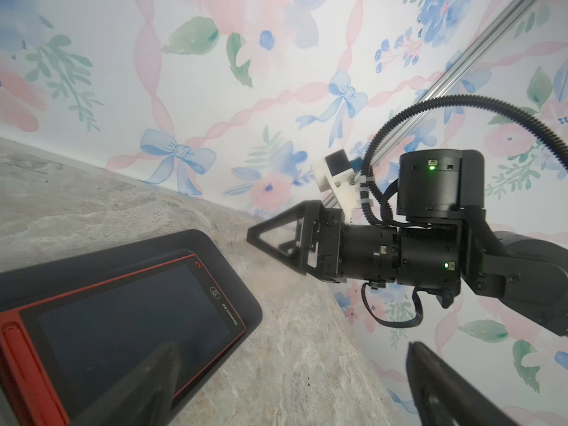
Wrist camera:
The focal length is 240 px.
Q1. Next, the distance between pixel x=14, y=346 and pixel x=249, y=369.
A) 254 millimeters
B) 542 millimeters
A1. A)

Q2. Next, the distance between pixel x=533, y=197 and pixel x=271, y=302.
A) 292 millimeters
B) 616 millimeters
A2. B)

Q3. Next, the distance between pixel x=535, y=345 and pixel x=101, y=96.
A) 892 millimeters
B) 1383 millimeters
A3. A)

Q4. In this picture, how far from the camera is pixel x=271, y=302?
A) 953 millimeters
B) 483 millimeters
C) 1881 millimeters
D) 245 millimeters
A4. B)

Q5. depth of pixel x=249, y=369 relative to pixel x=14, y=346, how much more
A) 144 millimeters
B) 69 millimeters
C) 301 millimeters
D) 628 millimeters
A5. A)

